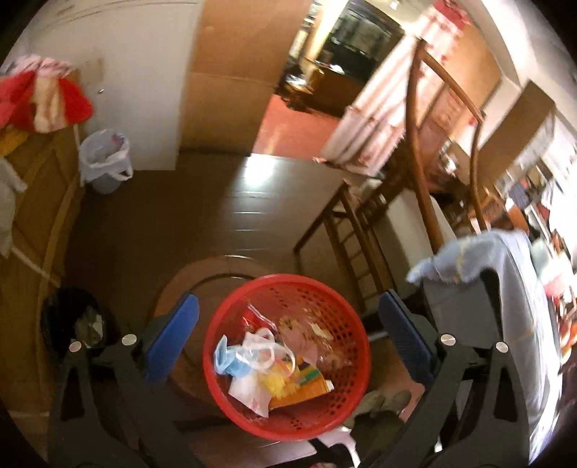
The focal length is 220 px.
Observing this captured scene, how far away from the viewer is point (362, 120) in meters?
1.537

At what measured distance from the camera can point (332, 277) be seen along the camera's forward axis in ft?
3.296

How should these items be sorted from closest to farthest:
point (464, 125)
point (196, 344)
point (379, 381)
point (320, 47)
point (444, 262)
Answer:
point (444, 262), point (196, 344), point (379, 381), point (464, 125), point (320, 47)

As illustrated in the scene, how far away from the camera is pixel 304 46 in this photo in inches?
101.76

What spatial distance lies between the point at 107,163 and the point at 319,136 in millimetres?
2115

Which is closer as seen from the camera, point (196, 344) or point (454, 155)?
point (196, 344)

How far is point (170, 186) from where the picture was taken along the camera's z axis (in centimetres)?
97.6

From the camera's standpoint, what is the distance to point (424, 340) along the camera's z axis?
63 mm

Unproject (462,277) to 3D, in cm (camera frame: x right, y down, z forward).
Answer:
(18.5, 5.0, 17.9)

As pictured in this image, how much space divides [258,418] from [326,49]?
3958 mm

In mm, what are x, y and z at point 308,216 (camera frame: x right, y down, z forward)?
(107, -78, 1212)

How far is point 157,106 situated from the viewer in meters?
0.725

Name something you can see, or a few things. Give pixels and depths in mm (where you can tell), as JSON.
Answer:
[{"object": "plastic liner", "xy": [103, 162], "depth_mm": 627}, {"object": "light blue face mask", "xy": [233, 362], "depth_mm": 210}, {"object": "wooden chair", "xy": [408, 202], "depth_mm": 684}, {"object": "red mesh trash basket", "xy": [346, 313]}]

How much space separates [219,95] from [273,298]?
1262 mm

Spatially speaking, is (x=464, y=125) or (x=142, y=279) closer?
(x=142, y=279)

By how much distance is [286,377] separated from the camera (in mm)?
238

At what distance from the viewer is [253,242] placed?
3.217ft

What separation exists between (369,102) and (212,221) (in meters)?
1.443
